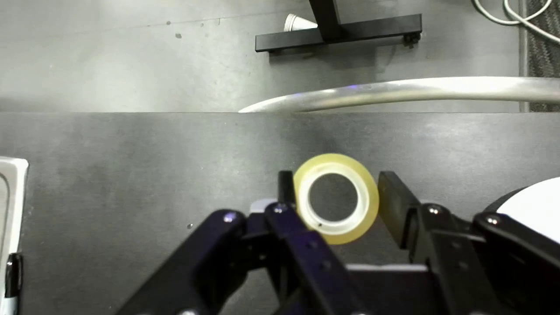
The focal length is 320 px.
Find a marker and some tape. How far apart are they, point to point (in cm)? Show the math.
Marker: at (14, 266), depth ≈ 37.6 cm
Tape: at (341, 231), depth ≈ 16.7 cm
Offset across the image ≈ 35.4 cm
Depth offset = 37.6 − 16.7 = 20.9 cm
Straight-line distance = √(offset across the image² + depth offset²) = √(35.4² + 20.9²) = 41.1 cm
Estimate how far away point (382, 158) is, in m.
0.282
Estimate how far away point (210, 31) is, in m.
1.390
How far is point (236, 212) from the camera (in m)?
0.119
